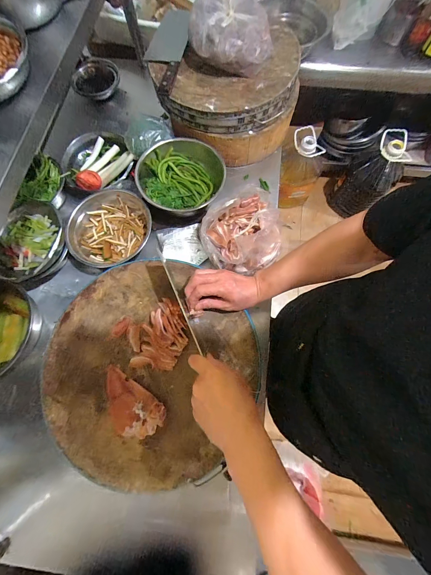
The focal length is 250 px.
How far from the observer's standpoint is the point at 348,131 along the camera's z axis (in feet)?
4.190

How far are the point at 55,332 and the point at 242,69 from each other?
75.6 centimetres

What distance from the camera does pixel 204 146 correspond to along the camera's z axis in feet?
2.279

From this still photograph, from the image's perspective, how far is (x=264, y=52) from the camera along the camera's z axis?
57.7cm

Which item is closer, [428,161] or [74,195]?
[74,195]

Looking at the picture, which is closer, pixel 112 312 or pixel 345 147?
pixel 112 312

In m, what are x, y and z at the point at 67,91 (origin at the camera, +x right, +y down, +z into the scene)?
(-0.524, -0.692, 0.824)

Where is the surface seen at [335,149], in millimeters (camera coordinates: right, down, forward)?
(676, -785, 1347)

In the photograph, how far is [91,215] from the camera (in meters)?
0.704

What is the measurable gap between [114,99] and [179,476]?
112.0 centimetres

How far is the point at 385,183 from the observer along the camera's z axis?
1.265m

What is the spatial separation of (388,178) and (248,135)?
1013 mm

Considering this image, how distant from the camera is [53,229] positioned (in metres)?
0.663

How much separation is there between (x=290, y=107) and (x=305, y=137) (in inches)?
22.93

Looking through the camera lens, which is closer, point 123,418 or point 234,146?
point 123,418

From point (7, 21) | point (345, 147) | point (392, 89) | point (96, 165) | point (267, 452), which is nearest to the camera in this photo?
point (267, 452)

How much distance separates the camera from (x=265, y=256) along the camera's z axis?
0.632m

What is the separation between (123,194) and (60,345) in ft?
1.354

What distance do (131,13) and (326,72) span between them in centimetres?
74.1

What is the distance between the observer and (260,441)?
0.323 metres

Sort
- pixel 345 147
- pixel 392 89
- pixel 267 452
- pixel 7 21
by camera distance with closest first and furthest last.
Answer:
pixel 267 452, pixel 7 21, pixel 392 89, pixel 345 147

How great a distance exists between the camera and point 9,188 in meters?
0.636

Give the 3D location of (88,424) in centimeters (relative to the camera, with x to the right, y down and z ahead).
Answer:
(-23.0, 24.4, 48.8)
